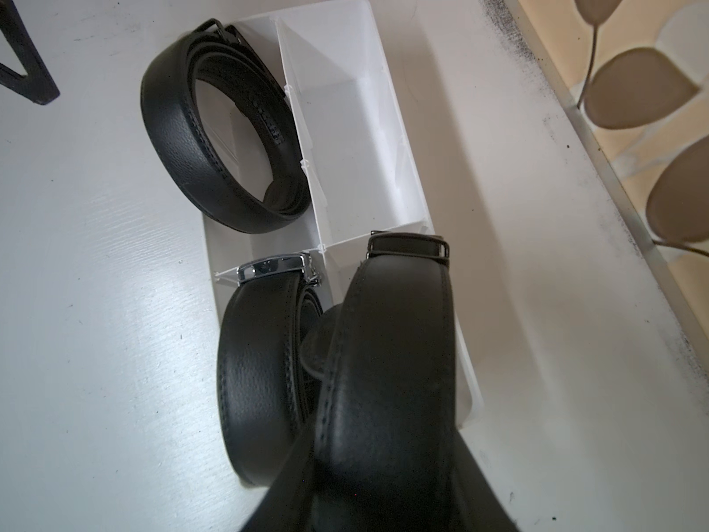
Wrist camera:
Operator: What's the z-distance of point <355, 385> from the camera, in inches? A rough figure will do. Tell me briefly.
Robot: Approximately 3 inches.
Operator: What's the z-distance of point <266, 214> from the camera, in inches? A rough figure will do. Tell me briefly.
Robot: Approximately 8 inches.
Operator: What's the z-distance of point <146, 341> from the camera, in inches? A rough figure will do. Tell me briefly.
Robot: Approximately 11 inches.
Operator: What's the z-distance of point <254, 503> from the camera, in inches? A rough figure will do. Tell me briefly.
Robot: Approximately 10 inches.
